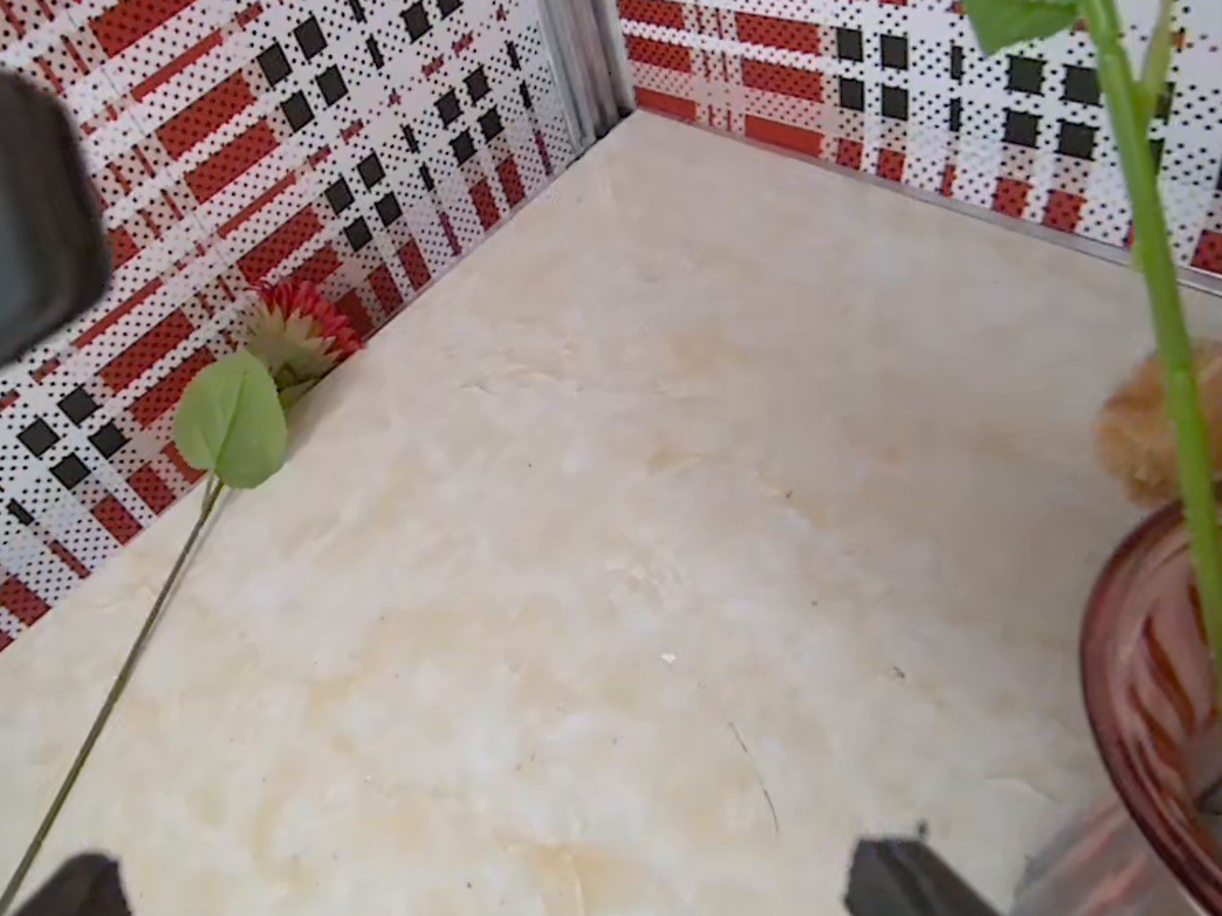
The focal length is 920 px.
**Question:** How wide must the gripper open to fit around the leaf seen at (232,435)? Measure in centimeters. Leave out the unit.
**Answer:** 7.2

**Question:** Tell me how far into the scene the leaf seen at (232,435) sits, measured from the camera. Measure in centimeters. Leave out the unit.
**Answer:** 59.4

